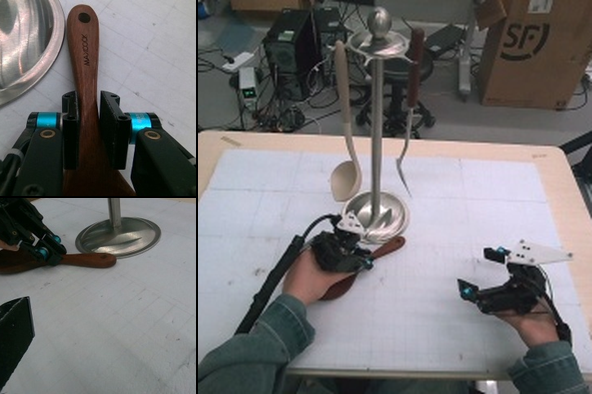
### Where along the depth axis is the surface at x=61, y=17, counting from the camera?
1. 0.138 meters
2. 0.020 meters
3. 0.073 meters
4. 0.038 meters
1. 0.138 meters

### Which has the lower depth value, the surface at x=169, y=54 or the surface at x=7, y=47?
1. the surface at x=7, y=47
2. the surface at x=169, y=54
1. the surface at x=7, y=47

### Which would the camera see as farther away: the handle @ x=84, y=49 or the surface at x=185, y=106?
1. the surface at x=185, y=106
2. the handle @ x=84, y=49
1. the surface at x=185, y=106

